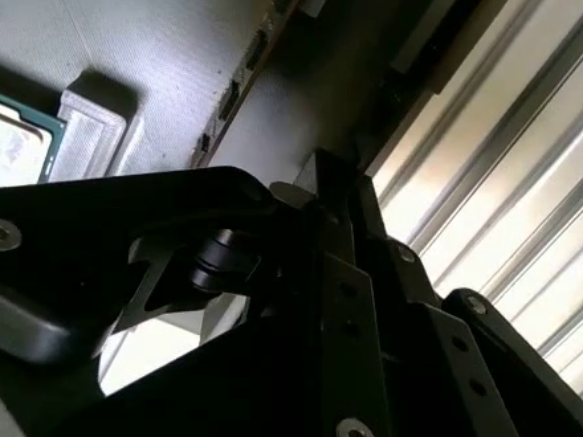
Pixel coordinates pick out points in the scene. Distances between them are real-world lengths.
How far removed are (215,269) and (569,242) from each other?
140 millimetres

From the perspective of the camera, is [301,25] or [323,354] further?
[301,25]

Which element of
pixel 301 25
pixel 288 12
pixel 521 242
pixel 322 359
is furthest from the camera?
pixel 521 242

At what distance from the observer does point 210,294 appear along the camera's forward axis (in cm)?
11.7

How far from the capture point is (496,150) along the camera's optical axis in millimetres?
167

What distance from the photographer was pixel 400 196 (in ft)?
0.574

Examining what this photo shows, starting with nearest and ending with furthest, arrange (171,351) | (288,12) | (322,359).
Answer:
(322,359) < (288,12) < (171,351)

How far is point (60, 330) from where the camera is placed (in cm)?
6.9

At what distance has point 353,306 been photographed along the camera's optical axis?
0.087 m

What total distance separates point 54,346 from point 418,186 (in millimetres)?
130

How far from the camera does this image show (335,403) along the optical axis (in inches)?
2.58

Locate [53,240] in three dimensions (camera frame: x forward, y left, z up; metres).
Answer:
(0.078, 0.035, -0.003)

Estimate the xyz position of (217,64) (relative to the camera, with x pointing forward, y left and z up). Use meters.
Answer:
(0.144, 0.020, 0.043)

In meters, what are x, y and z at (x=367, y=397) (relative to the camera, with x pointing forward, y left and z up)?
(0.069, -0.010, -0.024)

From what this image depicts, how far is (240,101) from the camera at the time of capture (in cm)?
12.8

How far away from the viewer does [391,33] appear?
5.58 inches

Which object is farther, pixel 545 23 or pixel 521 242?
pixel 521 242

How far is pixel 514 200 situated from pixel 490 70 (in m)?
0.048

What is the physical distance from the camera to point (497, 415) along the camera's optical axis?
7.4cm

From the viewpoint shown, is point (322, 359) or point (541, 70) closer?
point (322, 359)

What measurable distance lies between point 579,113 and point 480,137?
1.26 inches

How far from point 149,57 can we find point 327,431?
0.378ft
